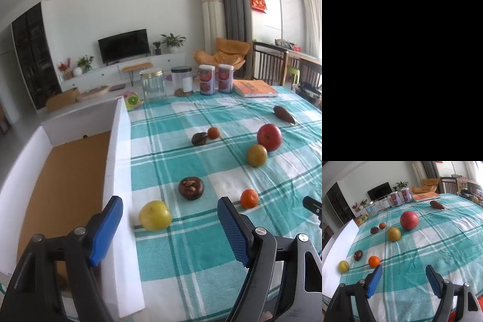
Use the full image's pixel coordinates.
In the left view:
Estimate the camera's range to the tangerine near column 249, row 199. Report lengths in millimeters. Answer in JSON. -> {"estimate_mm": 236}
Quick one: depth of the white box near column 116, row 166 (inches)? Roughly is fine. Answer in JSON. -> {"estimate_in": 9}
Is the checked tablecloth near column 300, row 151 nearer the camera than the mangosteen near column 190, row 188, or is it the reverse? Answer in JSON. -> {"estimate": "mangosteen"}
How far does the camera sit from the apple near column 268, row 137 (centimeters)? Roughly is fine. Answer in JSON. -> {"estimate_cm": 32}
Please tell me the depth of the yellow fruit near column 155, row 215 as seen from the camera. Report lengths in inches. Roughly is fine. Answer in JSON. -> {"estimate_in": 9}
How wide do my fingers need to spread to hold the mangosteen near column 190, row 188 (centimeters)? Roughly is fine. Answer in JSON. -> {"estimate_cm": 5}
